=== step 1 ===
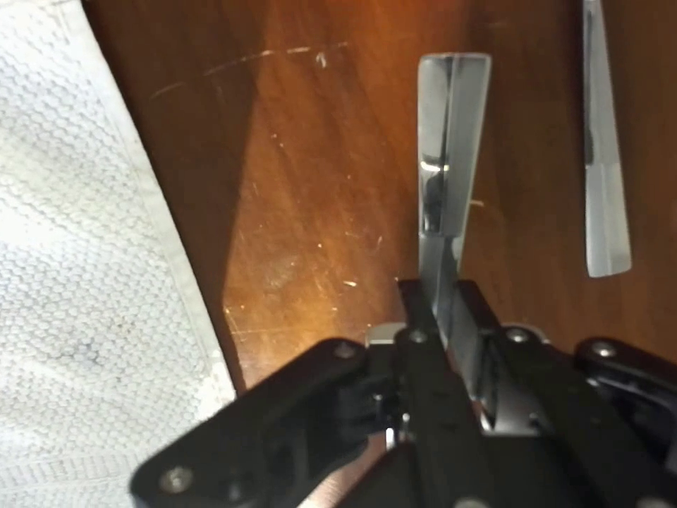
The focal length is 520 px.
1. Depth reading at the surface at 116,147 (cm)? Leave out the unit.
19.7
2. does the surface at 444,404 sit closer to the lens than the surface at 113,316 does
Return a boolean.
True
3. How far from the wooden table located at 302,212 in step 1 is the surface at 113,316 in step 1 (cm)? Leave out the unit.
9.4
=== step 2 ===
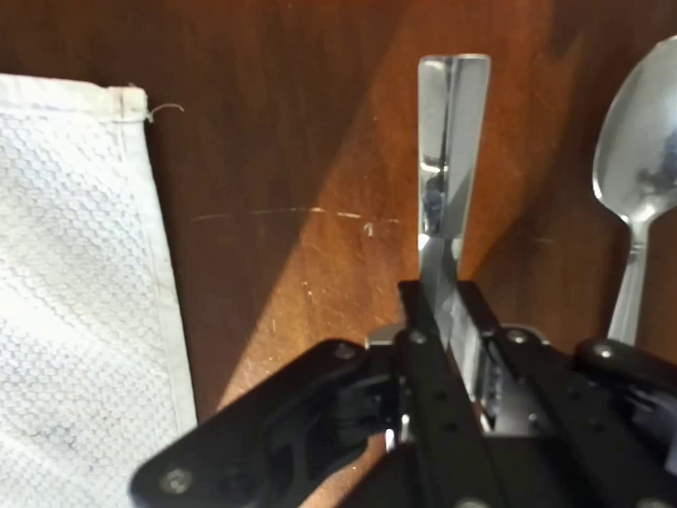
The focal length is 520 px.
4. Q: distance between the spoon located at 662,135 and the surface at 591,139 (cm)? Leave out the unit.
2.1
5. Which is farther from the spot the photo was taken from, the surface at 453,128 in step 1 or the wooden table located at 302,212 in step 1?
wooden table located at 302,212 in step 1
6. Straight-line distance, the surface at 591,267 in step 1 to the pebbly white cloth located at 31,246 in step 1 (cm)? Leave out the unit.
22.4
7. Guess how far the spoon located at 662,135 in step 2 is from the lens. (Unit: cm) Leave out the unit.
15.0
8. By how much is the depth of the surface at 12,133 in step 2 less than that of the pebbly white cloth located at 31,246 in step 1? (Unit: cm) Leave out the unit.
3.1
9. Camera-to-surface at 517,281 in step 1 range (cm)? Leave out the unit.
20.5
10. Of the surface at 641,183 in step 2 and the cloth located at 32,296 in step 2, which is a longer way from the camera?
cloth located at 32,296 in step 2
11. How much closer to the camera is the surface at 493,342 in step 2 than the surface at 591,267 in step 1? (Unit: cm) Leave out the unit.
7.3
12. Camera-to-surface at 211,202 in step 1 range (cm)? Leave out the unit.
20.5
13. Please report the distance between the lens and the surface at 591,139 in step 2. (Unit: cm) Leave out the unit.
16.6
